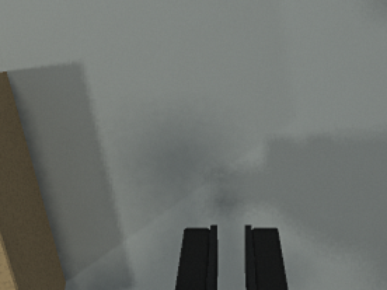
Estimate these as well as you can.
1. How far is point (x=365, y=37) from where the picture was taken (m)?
roughly 0.265 meters
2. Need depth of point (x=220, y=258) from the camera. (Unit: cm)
roughly 28.7 centimeters
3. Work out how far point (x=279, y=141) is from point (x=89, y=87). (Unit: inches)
roughly 4.8 inches
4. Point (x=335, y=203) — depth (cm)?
roughly 29.3 centimeters
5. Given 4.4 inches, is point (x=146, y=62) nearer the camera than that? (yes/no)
no
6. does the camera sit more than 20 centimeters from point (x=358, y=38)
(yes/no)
yes
